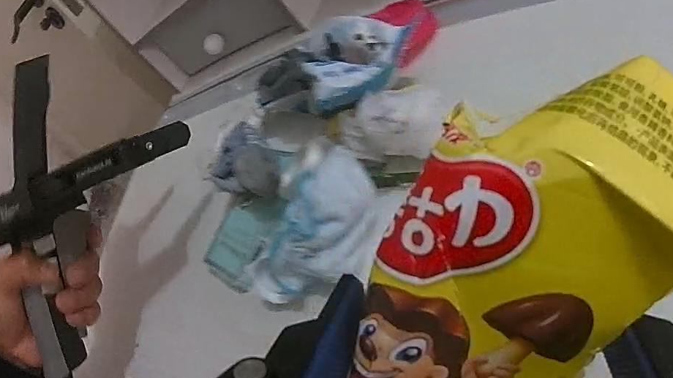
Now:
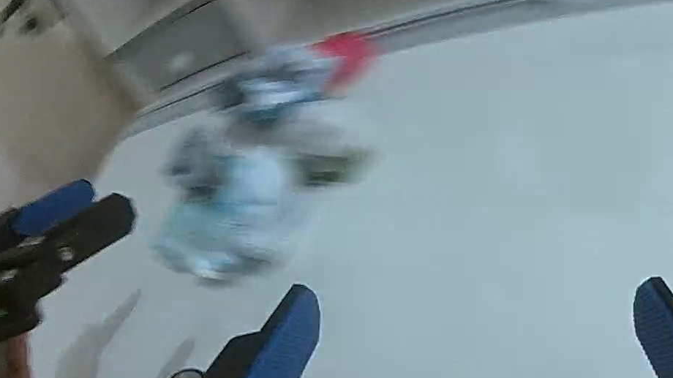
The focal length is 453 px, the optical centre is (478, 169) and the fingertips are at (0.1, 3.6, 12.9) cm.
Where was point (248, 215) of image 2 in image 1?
[319, 235]
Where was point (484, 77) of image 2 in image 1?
[570, 52]
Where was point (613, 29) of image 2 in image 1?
out of view
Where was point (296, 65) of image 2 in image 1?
[367, 37]
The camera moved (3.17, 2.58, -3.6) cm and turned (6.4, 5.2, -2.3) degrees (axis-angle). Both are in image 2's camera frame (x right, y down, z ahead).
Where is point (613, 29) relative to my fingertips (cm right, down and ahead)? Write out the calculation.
In image 1: out of view, so can't triangulate
Depth ≈ 31.0 cm
Right of the camera ≈ 9.9 cm
Down from the camera ≈ -10.2 cm
Offset = (right, down, depth) - fingertips = (9.9, -10.2, 31.0) - (0.1, 3.6, 12.9) = (9.8, -13.8, 18.1) cm
Between the fingers? no
